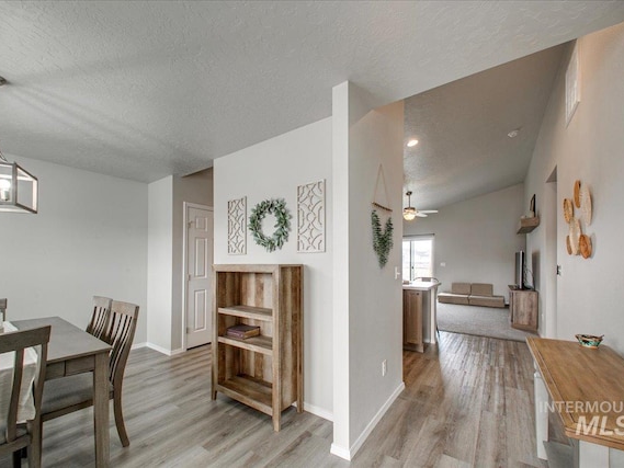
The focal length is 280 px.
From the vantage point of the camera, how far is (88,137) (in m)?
2.83

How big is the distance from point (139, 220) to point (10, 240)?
4.40 ft

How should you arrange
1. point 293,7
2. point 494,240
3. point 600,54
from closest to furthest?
point 293,7
point 600,54
point 494,240

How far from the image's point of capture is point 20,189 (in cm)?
335

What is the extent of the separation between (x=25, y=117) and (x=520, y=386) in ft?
17.0

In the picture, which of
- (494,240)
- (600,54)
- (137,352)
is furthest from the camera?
(494,240)

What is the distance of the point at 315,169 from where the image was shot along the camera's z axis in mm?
2475

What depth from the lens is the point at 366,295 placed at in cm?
212

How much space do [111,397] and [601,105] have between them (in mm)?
3821

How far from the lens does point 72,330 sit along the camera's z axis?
7.27ft

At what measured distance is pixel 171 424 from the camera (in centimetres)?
227

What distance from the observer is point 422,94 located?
2.82m

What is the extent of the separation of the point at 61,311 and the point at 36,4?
357cm

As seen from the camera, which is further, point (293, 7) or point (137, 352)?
point (137, 352)

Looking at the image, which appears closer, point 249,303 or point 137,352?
point 249,303

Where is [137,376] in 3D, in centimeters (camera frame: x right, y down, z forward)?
(-195, 160, 323)

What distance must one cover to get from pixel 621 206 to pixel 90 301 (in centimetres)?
529

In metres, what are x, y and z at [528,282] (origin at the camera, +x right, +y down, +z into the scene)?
(4.56, 1.01, 5.65)

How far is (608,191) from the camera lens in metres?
1.62

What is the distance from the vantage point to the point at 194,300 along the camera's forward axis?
13.8 feet

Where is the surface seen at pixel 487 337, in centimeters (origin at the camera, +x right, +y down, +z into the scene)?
(294, 172, 452)

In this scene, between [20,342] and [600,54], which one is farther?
[600,54]

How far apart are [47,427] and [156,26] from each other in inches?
118
